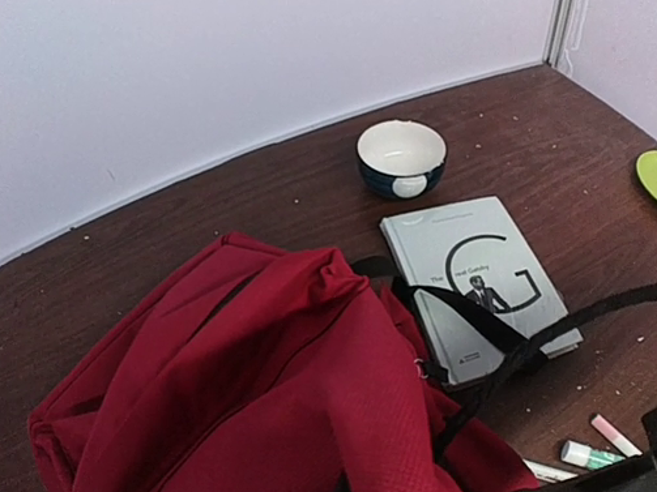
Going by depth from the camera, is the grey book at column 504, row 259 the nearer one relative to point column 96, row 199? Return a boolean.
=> true
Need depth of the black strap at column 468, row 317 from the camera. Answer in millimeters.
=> ~413 mm
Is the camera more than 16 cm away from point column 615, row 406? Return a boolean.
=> true
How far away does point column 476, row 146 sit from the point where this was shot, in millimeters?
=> ~617 mm
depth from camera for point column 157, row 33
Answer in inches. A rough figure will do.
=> ~19 in
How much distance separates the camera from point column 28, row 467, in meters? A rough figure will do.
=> ~0.36 m
